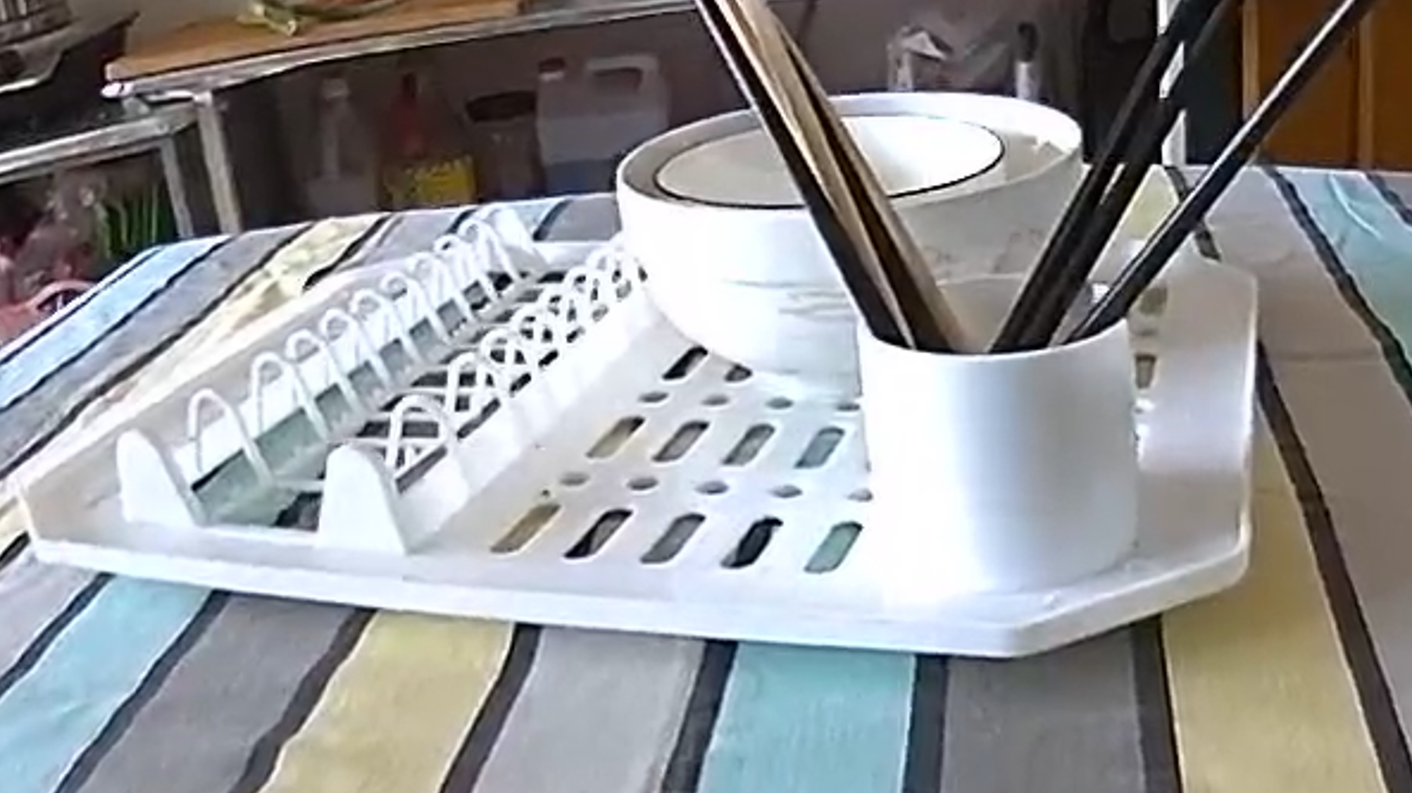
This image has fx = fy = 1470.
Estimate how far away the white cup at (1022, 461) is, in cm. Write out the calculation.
Physical size ≈ 6.4 cm
Endpoints: (869, 465), (1133, 459)
Size in pixels = sqrt((1133 - 869)^2 + (465 - 459)^2) = 264 px
Distance = focal length * physical size / size in pixels = 1470 * 6.4 / 264 = 35.6 cm
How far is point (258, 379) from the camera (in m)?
0.497
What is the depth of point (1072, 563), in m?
0.351
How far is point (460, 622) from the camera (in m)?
0.383
